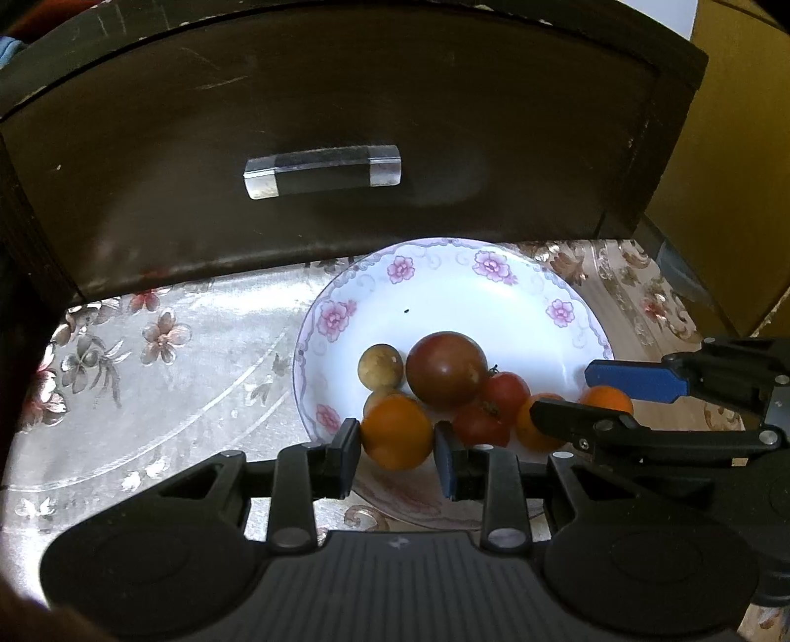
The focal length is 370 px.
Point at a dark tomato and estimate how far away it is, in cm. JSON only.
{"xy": [506, 391], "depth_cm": 18.2}
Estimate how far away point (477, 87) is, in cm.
17.1
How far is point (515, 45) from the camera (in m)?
0.148
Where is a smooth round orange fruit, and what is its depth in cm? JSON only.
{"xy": [396, 431], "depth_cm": 13.9}
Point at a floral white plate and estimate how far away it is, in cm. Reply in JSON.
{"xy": [531, 324], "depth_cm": 23.1}
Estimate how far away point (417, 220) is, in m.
0.246
